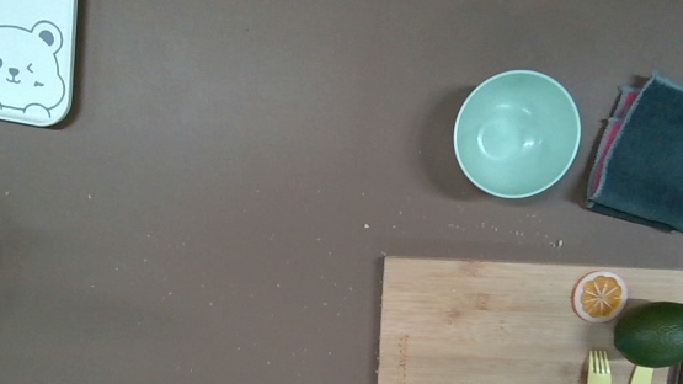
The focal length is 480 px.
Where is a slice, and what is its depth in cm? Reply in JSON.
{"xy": [599, 297], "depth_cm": 51.4}
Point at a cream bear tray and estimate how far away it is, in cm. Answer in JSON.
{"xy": [9, 11], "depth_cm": 51.4}
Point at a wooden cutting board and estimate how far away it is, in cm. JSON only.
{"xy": [485, 342], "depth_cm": 53.4}
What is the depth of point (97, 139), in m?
0.536
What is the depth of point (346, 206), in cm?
53.1
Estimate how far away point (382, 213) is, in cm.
53.0
